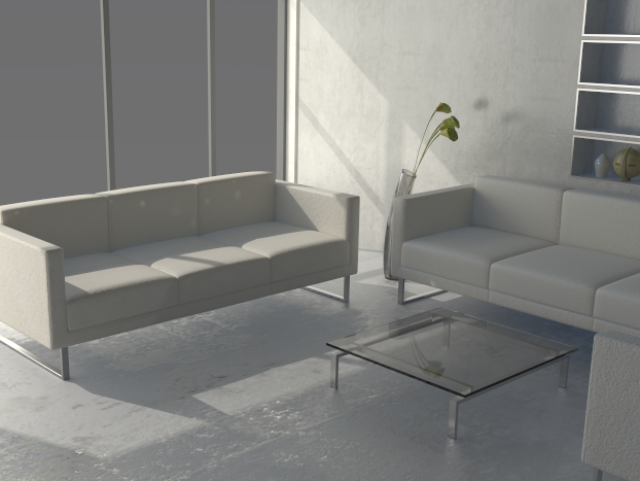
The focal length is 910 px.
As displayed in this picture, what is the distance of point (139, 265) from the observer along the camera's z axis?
4335mm

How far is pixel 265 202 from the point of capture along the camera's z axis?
17.4ft

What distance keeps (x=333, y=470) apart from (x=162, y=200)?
6.85ft

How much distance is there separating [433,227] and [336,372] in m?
1.50

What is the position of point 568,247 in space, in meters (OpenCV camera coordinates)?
(1.29, 0.04, 4.84)

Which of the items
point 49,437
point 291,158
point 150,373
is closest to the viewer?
point 49,437

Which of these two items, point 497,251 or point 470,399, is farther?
point 497,251

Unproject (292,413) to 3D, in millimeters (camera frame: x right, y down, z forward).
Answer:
(-110, 691, 3636)

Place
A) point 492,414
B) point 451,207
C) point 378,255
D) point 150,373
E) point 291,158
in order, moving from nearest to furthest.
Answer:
point 492,414
point 150,373
point 451,207
point 378,255
point 291,158

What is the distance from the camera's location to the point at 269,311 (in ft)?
16.0

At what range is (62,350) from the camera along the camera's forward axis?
152 inches

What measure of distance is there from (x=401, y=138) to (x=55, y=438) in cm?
332

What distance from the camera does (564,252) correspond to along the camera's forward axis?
15.5 feet

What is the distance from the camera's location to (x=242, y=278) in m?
4.47

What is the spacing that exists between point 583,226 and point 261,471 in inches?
96.8

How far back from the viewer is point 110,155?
22.2ft

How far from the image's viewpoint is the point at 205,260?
4.44 m

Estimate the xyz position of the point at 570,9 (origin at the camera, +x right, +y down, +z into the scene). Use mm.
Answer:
(1333, -1229, 4977)

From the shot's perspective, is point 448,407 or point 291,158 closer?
point 448,407

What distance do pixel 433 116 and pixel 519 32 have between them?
774 mm

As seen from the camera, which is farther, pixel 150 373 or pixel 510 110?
pixel 510 110

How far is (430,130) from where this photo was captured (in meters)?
5.78

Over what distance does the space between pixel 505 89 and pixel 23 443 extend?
133 inches
